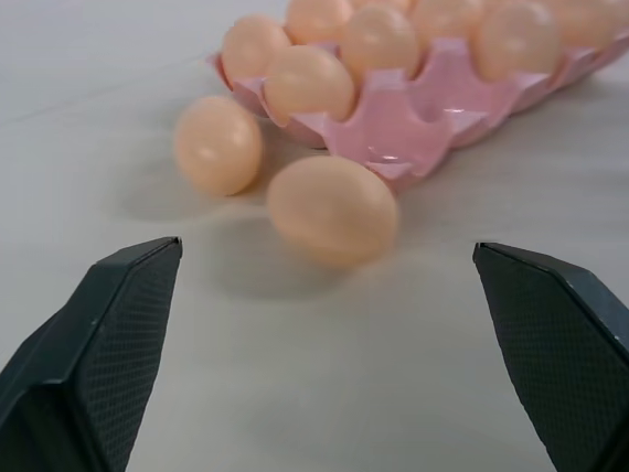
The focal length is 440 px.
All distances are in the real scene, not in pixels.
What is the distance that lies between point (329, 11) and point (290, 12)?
0.070 feet

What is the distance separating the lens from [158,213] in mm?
195

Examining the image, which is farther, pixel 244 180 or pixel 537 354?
pixel 244 180

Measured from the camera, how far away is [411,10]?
24.2 cm

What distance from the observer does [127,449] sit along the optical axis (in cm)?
7.2

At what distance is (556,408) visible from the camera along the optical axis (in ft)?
0.24

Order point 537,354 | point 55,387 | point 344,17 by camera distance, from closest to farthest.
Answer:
point 55,387, point 537,354, point 344,17

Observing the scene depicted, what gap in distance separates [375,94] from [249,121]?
5.7 cm

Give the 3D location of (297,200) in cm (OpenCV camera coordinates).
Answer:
(-0.6, -1.2, 15.1)

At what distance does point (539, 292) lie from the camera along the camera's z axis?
0.08 meters

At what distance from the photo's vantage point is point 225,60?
0.22 meters

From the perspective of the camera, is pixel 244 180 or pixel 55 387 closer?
pixel 55 387

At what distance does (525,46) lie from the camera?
0.651ft

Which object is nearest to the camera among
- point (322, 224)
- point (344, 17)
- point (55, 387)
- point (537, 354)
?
point (55, 387)

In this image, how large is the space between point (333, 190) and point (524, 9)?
142mm

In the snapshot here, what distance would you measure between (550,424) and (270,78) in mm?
163

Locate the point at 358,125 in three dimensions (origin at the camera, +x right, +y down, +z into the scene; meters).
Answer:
(0.019, -0.048, 0.190)

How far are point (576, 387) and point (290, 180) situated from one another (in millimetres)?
108

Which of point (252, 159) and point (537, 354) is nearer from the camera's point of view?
point (537, 354)

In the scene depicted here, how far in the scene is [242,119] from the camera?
0.581ft

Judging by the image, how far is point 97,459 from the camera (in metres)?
0.06

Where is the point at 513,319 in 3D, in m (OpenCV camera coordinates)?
(0.039, 0.016, 0.086)

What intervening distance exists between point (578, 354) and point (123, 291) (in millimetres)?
71
